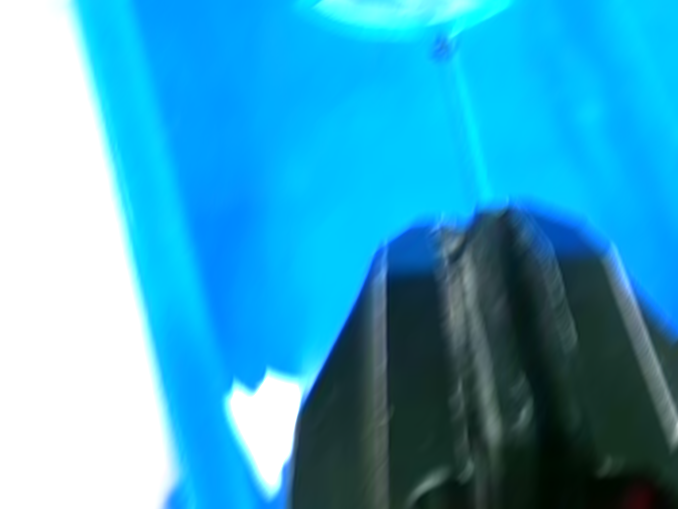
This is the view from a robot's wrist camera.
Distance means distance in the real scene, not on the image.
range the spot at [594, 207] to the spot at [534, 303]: 7.1 in
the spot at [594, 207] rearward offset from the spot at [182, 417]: 3.9 in
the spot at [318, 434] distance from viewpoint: 2.4 in
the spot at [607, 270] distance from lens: 2.7 in
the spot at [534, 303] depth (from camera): 2.7 in
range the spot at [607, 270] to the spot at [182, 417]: 3.5 in
